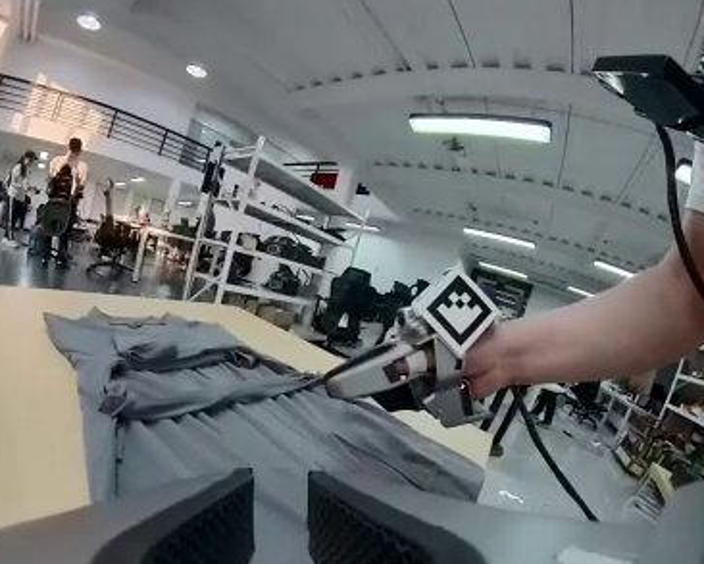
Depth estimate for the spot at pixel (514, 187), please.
3.79m

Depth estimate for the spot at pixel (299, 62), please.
2.53m

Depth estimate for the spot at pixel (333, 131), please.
3.80m

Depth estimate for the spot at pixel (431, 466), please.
0.40m

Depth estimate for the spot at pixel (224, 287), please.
2.36m

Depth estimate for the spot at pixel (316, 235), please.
3.42m

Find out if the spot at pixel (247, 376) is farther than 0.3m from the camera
yep

